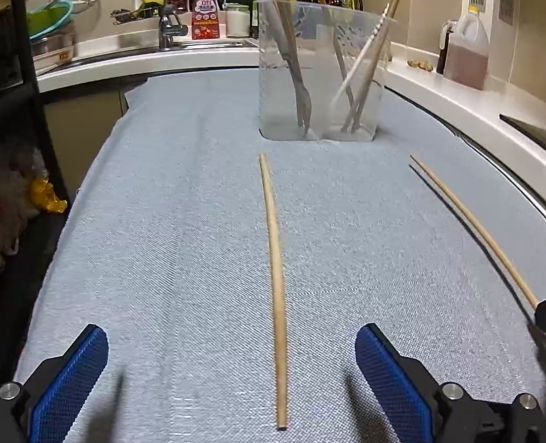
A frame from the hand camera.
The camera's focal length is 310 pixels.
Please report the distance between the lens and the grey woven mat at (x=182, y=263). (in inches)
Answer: 7.0in.
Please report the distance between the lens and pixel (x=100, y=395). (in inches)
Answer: 4.2in.
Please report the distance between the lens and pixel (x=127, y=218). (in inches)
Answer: 8.2in.
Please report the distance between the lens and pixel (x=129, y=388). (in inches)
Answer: 4.4in.
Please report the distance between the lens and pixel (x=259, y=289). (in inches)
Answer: 6.6in.
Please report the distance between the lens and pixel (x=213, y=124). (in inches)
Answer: 14.2in.
